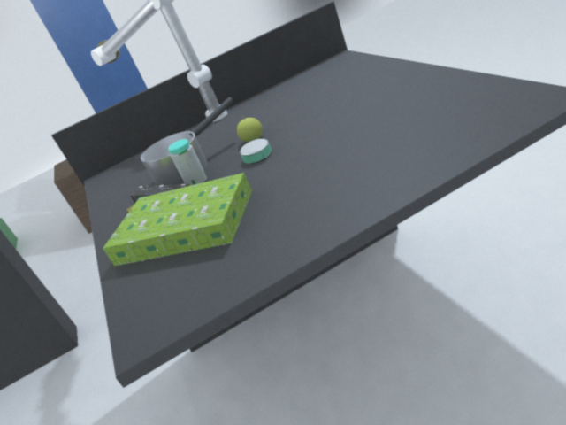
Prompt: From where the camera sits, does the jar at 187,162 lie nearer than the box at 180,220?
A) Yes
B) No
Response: B

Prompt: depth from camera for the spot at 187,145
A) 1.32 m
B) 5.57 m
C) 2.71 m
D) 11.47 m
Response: A

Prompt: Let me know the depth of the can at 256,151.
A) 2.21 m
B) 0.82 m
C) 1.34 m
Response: C

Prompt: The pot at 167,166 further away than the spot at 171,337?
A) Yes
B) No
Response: A

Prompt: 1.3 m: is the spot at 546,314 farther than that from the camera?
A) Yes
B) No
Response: A

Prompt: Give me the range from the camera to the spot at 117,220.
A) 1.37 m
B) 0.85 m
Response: A

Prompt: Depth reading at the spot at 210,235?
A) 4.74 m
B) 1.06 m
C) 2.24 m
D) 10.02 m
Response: B

